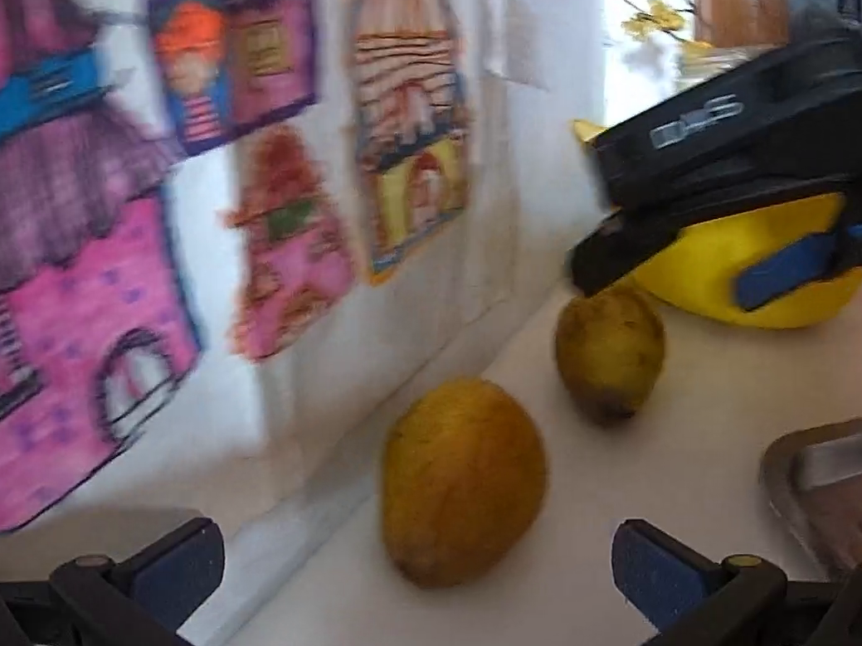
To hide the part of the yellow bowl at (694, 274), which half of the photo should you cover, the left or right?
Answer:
Right.
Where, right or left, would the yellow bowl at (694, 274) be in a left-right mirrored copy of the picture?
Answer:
Left.
